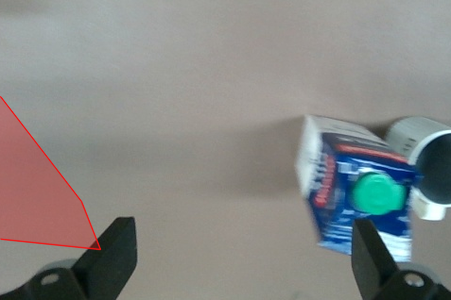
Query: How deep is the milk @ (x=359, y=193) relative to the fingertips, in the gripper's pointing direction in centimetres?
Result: 10.0
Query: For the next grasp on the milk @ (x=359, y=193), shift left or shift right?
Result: right
